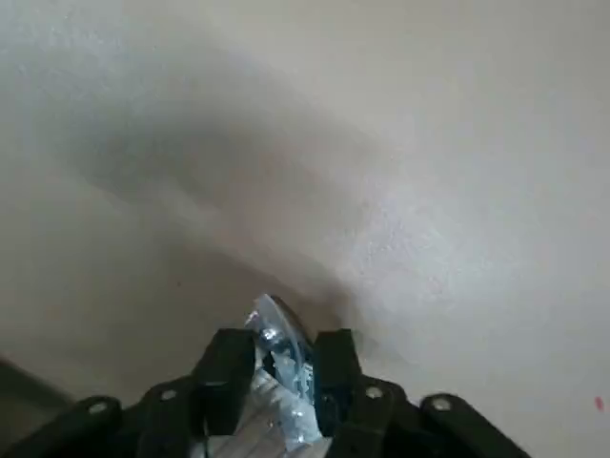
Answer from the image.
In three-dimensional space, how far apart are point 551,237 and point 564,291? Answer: 2.8 cm
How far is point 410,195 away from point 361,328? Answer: 6.6 cm
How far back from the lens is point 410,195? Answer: 16.7 cm
